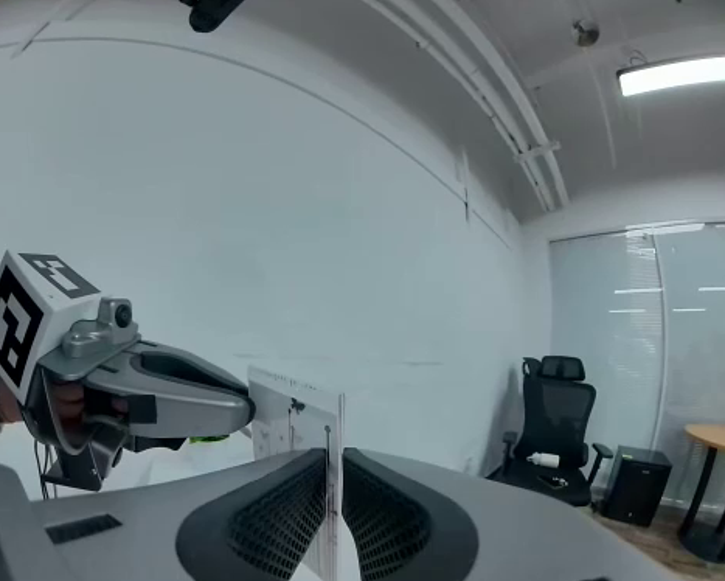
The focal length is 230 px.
How far back is point (x=438, y=160) relative to point (x=306, y=351), as seen by the camera, in centimetres? Leave out the unit. Answer: 69.8
How far is point (x=391, y=438) away from point (x=343, y=201), in centimetres? Leave out the unit. Answer: 101.8
250 cm — is point (x=440, y=407) closer than that to the camera? Answer: yes
Point (x=416, y=364) vs point (x=391, y=438), which is nearer the lens? Answer: point (x=391, y=438)
So how far away from us is point (x=239, y=230) in this picture, in centimetres? Leave out the unit. Answer: 65.1
What's the straight distance from point (x=239, y=230) over to point (x=306, y=351), in centimetres? Leave out the unit. Answer: 43.2
How distant is point (x=416, y=364) from point (x=440, y=407), in centimetres? Leave out the unit. Answer: 34.3
what depth is point (x=343, y=201) at
Report lengths in centimetres. Leave out the unit. Answer: 90.6
